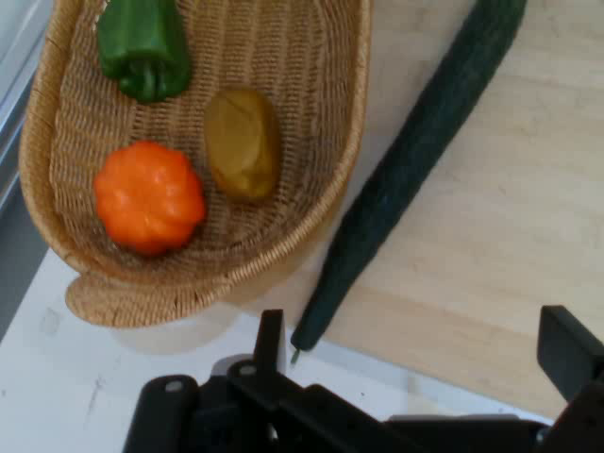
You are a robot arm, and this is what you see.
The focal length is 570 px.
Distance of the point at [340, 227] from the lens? Estimated at 16.9 inches.
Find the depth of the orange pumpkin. The orange pumpkin sits about 16.3 inches away.
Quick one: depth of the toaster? No toaster in view, so I can't say.
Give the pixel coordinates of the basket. [333, 196]
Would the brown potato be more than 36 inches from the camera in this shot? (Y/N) N
